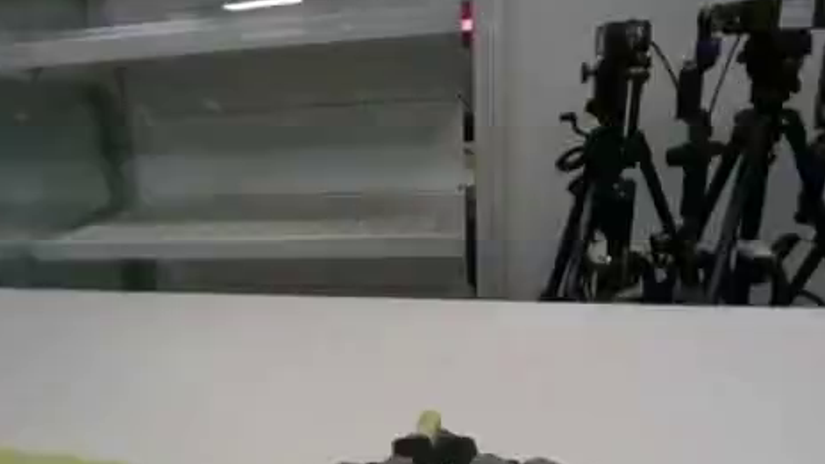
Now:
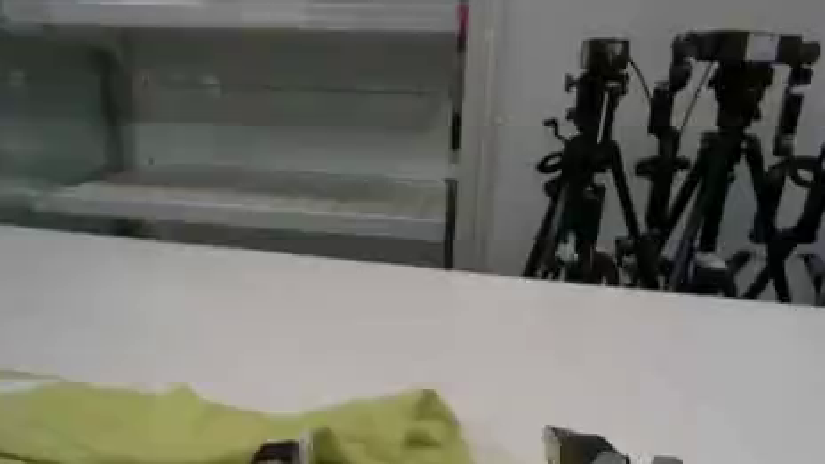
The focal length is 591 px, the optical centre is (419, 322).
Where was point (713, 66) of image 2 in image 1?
[743, 39]
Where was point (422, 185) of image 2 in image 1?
[436, 197]
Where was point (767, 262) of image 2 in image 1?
[816, 243]
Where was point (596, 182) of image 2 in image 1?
[624, 177]
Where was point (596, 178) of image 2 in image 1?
[624, 173]
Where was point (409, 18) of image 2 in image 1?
[409, 21]
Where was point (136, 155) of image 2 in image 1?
[137, 192]
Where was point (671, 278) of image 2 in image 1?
[712, 272]
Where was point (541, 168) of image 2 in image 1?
[561, 164]
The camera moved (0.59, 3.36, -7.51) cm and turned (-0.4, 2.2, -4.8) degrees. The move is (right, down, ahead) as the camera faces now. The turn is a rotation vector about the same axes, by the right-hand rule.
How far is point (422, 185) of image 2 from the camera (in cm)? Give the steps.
Match in image 1: (436, 197)
Lens distortion: small
Without the rotation = (436, 197) rotated by (0.4, -2.2, 4.8) degrees = (424, 194)
Shift in y = 194 - 185 = 9 px, too small to triangulate
Depth ≈ 138.6 cm
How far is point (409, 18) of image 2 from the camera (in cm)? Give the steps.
Match in image 1: (409, 21)
Lens distortion: small
Without the rotation = (409, 21) rotated by (0.4, -2.2, 4.8) degrees = (412, 15)
Shift in x = 412 - 409 = 3 px, too small to triangulate
Depth ≈ 100.6 cm
